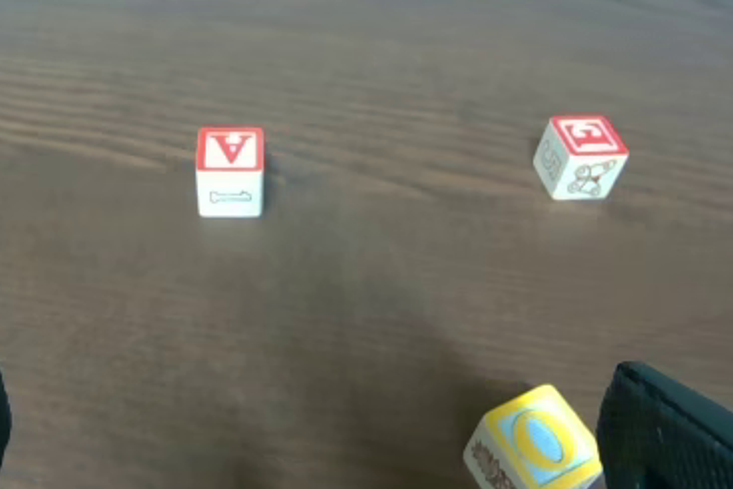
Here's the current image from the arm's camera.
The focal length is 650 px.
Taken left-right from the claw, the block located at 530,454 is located 7 cm right.
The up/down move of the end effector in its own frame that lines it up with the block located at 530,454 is 10 cm down.
